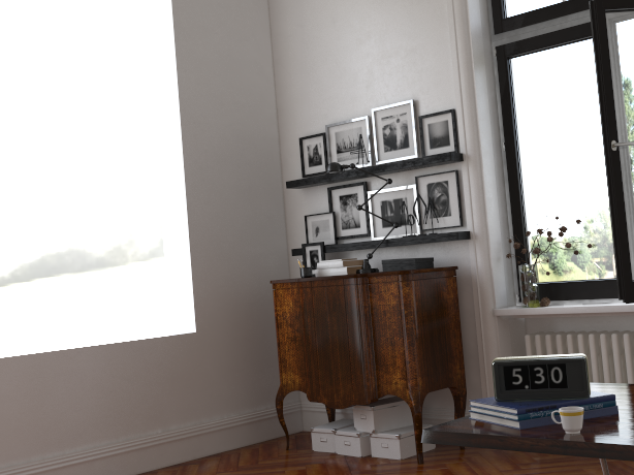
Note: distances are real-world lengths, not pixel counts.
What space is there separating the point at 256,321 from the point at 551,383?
443cm

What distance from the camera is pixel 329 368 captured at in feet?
20.0

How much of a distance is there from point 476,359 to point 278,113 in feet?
8.40

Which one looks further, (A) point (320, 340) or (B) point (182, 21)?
(B) point (182, 21)

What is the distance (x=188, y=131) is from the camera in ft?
21.8

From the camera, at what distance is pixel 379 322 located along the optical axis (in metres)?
5.89

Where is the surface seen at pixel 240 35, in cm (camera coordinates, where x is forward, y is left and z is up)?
(711, 60, 158)

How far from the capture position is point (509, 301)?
6220mm

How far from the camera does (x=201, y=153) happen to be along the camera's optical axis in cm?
672

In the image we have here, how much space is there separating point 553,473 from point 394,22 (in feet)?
10.6

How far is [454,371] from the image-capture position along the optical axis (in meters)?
6.05

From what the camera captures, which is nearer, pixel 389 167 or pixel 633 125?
pixel 633 125

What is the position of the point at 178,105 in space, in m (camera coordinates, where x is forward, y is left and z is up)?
(6.60, 1.01, 0.96)

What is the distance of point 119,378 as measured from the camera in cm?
601

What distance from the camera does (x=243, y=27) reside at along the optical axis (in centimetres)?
714

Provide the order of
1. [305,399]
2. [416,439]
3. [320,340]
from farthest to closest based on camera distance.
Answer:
[305,399] > [320,340] > [416,439]

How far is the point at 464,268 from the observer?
6211 millimetres

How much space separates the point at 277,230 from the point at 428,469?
241 centimetres

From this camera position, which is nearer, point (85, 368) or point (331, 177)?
point (85, 368)

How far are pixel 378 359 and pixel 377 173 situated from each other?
1.38m

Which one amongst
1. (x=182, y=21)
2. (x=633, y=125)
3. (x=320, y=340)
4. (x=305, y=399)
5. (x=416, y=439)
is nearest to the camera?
(x=633, y=125)

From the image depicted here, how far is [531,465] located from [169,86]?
11.8 feet

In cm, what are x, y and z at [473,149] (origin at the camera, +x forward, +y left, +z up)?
(611, -104, 59)
